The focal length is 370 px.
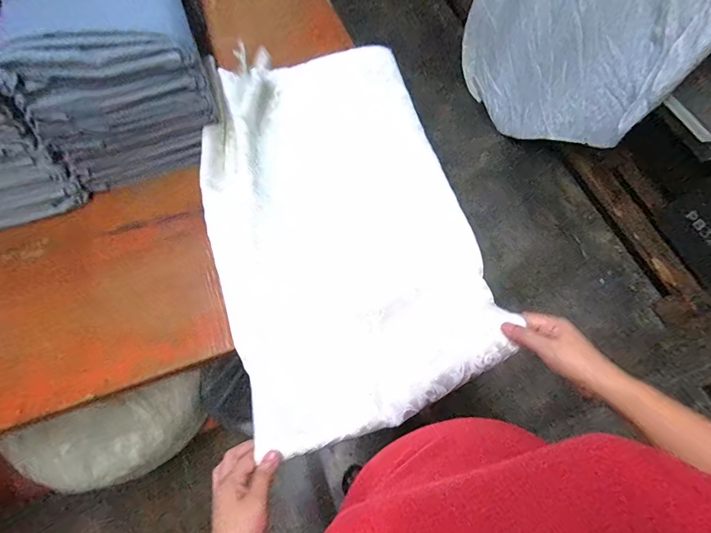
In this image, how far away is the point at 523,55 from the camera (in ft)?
5.418

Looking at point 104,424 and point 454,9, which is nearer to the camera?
point 104,424

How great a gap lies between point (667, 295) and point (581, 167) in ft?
2.133

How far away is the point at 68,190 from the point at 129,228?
4.53 inches

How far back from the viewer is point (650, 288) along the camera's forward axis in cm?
150.7

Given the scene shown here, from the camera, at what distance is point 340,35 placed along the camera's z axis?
0.924 metres

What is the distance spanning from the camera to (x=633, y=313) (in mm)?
1494

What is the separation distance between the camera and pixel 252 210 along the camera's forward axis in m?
0.614

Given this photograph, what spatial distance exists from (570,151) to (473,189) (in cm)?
46.6

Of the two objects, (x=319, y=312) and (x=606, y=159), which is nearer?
(x=319, y=312)

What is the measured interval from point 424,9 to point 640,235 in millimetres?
1852

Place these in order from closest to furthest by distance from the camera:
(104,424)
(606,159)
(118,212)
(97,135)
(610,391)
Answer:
(610,391) → (97,135) → (118,212) → (104,424) → (606,159)

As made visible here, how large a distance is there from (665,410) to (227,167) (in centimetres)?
68.4

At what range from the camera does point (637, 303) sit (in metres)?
1.500

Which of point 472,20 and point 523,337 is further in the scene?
point 472,20

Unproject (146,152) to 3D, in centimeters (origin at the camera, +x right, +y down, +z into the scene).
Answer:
(-36.3, -19.8, 64.5)

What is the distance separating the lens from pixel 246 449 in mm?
456

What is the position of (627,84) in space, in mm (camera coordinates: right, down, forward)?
(911, -609, 1245)

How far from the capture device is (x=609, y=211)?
1.583 m

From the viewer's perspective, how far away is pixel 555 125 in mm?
1587

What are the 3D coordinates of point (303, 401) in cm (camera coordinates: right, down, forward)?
(-7.0, 18.1, 49.9)

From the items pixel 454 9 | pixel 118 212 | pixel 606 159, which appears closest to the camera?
pixel 118 212

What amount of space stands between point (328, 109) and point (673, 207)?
155.0cm
